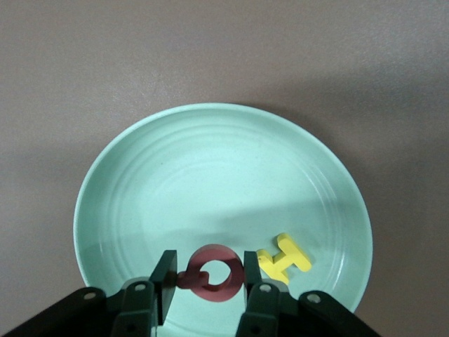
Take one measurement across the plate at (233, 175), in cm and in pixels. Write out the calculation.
Actual size: about 18.2 cm
Edge pixels: (79, 193), (367, 212)
Size in the image = sqrt((367 - 79)^2 + (212 - 193)^2) = 289 px
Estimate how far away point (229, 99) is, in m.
0.18
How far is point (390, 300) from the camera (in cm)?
20.5
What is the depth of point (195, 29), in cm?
17.2
